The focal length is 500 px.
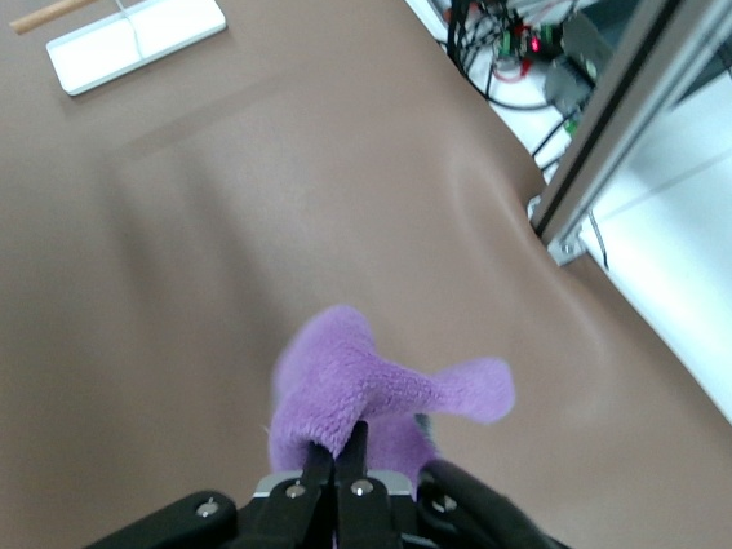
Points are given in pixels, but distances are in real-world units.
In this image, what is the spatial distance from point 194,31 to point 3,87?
0.27 metres

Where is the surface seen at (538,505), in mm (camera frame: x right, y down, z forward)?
(159, 213, 460)

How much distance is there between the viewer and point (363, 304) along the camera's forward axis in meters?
0.54

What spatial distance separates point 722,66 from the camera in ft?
1.87

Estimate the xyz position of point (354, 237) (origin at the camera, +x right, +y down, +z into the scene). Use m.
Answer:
(-0.013, -0.042, 0.564)

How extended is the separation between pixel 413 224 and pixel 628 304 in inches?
9.54

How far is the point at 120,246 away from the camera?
57.9cm

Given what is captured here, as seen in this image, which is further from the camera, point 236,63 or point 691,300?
point 236,63

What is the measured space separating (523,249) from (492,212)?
0.06 metres

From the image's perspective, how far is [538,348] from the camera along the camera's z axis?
507mm

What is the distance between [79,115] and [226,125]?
202 millimetres

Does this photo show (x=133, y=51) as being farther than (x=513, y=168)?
Yes

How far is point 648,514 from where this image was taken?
17.71 inches

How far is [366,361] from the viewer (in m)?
0.17

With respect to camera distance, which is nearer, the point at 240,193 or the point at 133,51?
the point at 240,193

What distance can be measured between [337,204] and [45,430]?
382mm

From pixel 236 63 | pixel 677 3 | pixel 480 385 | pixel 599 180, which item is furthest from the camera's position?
pixel 236 63

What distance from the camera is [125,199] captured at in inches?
23.68

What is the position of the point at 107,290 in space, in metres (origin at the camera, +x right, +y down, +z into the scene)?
(-0.288, 0.017, 0.560)

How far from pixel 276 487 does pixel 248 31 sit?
703 mm

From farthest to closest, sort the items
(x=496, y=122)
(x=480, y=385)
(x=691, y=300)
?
(x=496, y=122)
(x=691, y=300)
(x=480, y=385)

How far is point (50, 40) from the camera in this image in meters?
0.70

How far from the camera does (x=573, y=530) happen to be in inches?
17.77
